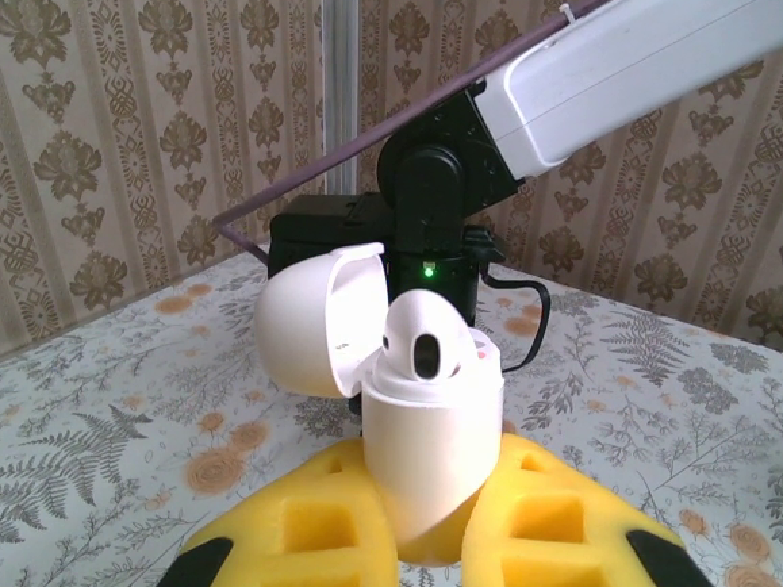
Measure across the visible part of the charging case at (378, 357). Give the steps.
Actual span ~ 4.1 cm
Edges: (308, 259), (475, 492)
Span in pixels = sqrt((475 - 308)**2 + (492 - 259)**2) = 287 px
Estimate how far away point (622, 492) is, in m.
0.42
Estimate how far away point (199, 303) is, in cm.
62.4
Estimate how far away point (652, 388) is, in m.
0.54
